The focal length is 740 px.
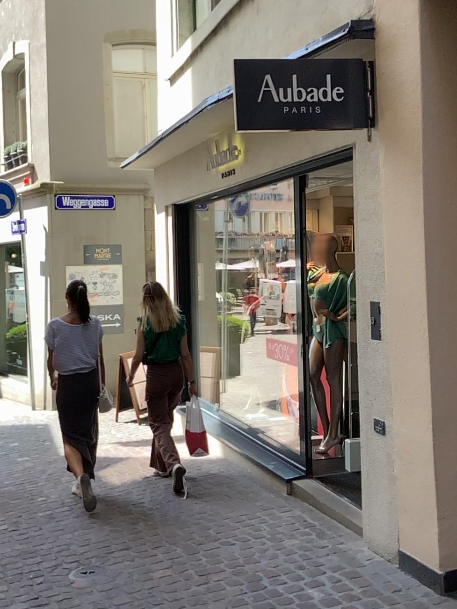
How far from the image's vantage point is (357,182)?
3893mm

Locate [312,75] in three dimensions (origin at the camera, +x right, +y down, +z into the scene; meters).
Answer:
(0.44, -1.20, 3.80)

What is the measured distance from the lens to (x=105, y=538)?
15.0 feet

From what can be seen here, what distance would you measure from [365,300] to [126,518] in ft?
7.38

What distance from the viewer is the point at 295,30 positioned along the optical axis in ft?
14.0

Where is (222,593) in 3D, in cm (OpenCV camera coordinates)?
(-3, 140, 365)

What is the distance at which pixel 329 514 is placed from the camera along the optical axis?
4.68m

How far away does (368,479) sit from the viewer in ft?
13.5

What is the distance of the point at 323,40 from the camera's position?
3828 millimetres

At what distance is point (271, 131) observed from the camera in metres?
3.86

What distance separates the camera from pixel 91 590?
3.79 meters

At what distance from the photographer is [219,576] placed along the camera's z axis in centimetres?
387

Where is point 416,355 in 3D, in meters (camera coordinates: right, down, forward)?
(0.93, 0.25, 3.67)
